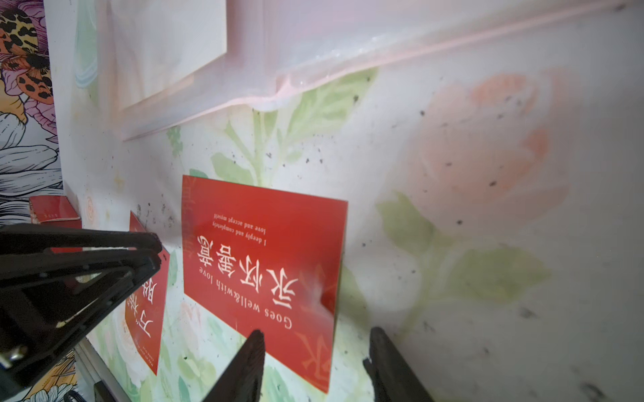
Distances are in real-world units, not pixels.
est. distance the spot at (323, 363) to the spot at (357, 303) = 1.6 inches
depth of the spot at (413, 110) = 3.2 inches
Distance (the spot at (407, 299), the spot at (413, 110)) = 2.7 inches
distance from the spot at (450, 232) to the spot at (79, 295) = 9.0 inches
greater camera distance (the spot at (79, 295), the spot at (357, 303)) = the spot at (79, 295)
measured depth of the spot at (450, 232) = 3.1 inches
